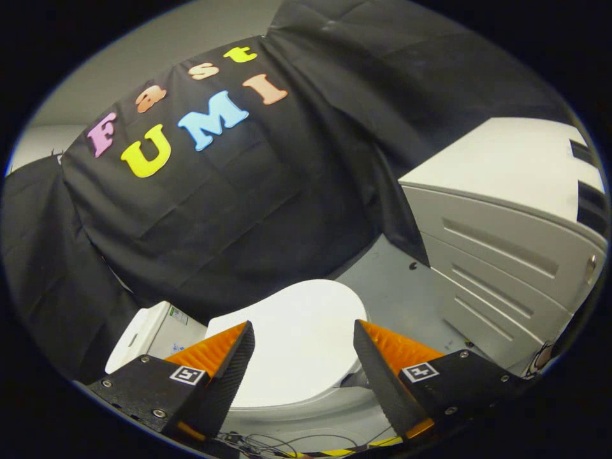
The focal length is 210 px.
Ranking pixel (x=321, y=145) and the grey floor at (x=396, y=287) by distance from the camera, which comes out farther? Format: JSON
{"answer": "pixel (x=321, y=145)"}
